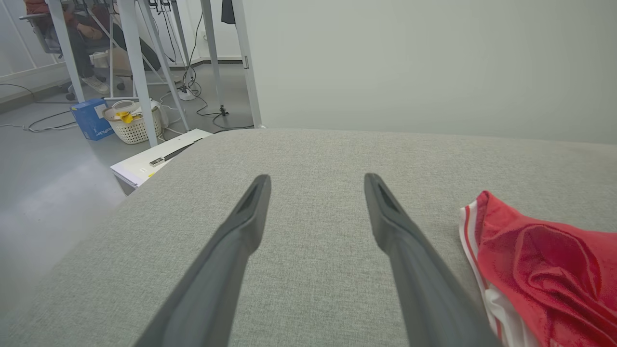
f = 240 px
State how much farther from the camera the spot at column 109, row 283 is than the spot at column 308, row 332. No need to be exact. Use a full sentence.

Subtracting the depth of the spot at column 308, row 332 from that of the spot at column 109, row 283 gives 4 cm.

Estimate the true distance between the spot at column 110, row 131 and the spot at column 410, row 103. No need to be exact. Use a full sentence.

The segment joining the spot at column 110, row 131 and the spot at column 410, row 103 has a length of 162 cm.

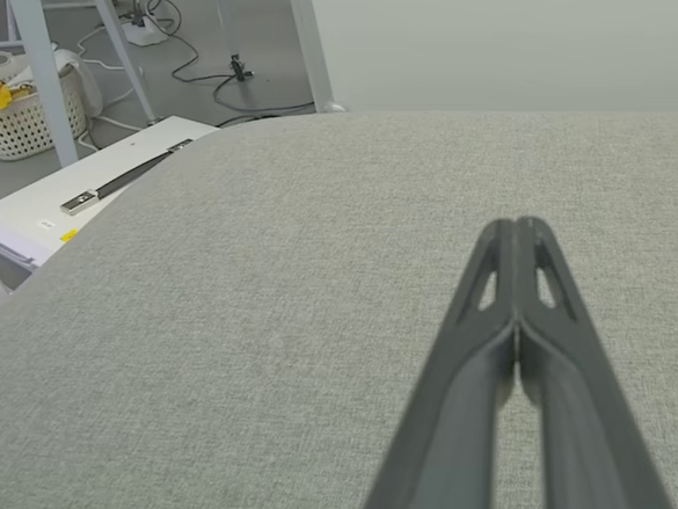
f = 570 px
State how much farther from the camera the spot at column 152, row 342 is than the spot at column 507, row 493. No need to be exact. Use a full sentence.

Subtracting the depth of the spot at column 507, row 493 from that of the spot at column 152, row 342 gives 11 cm.

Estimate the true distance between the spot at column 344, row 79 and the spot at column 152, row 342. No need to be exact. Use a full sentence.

The segment joining the spot at column 344, row 79 and the spot at column 152, row 342 has a length of 38 cm.

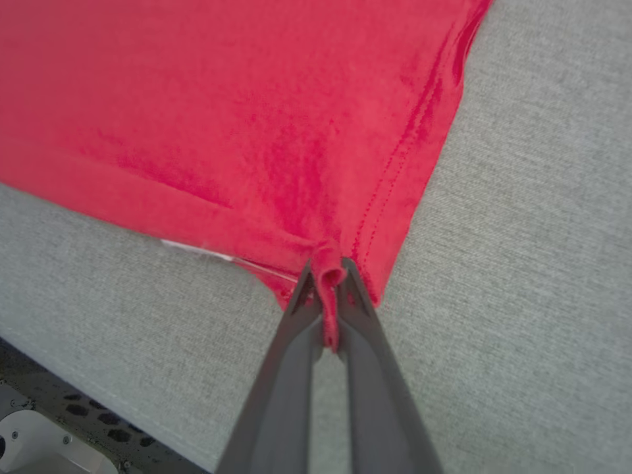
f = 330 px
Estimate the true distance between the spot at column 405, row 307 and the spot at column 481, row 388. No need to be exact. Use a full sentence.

The segment joining the spot at column 405, row 307 and the spot at column 481, row 388 has a length of 4 cm.

